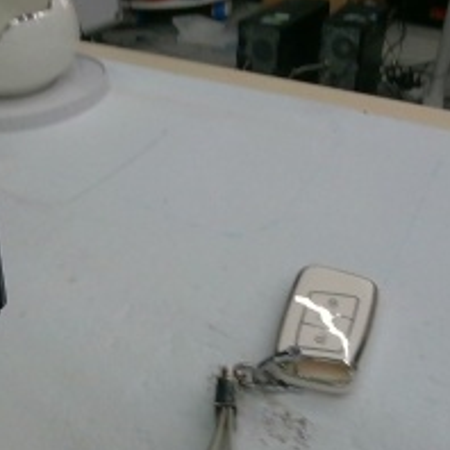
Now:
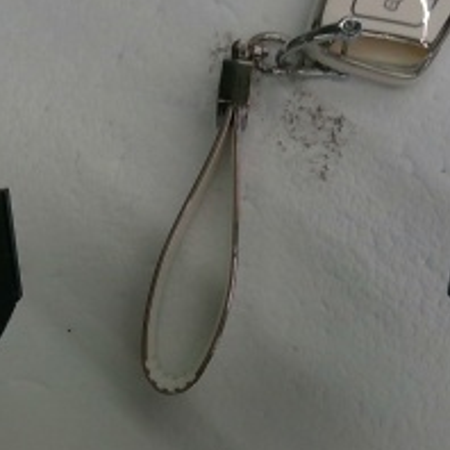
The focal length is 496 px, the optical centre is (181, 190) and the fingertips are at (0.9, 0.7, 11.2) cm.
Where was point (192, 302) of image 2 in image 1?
out of view
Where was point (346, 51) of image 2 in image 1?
[297, 371]
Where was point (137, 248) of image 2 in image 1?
out of view
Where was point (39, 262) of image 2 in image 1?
out of view
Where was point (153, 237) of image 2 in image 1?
out of view
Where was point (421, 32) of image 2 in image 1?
[343, 355]
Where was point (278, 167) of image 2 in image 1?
out of view
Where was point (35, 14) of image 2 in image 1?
[86, 357]
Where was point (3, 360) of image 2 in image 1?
out of view
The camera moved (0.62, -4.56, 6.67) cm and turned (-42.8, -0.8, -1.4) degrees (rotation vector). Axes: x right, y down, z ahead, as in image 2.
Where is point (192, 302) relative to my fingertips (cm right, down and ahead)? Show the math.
Same point in image 1: out of view, so can't triangulate
Estimated depth ≈ 13.6 cm
Right of the camera = (x - centre x) × depth / focal length = (192 - 181) × 13.6 / 496 = 0.3 cm
Down from the camera = (y - centre y) × depth / focal length = (302 - 190) × 13.6 / 496 = 3.1 cm
From the fingertips = (right, down, depth) - fingertips = (0.3, 3.1, 13.6) - (0.9, 0.7, 11.2) = (-0.6, 2.4, 2.4) cm
Between the fingers? no
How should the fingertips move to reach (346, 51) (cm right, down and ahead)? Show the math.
Same point in image 1: (297, 371)
Lens distortion: small
Without the rotation = (297, 371) rotated by (42.8, 0.8, 1.4) degrees = (307, -15)
Disparity in y = -15 - 51 = -66 px
Pixels from centre = -15 - 190 = -205 px
Depth = (focal length × move down - pixels from centre × move ahead) / disparity = (496 × (-4.56) - (-205) × 6.67) / (-66) = (-2261.76 - (-1367.35)) / (-66) = -894.41 / (-66) = 13.6 cm
Right of the camera = (x - centre x) × depth / focal length = (346 - 181) × 13.6 / 496 = 4.5 cm
Down from the camera = (y - centre y) × depth / focal length = (51 - 190) × 13.6 / 496 = -3.8 cm
From the fingertips = (right, down, depth) - fingertips = (4.5, -3.8, 13.6) - (0.9, 0.7, 11.2) = (3.6, -4.5, 2.4) cm
Between the fingers? no
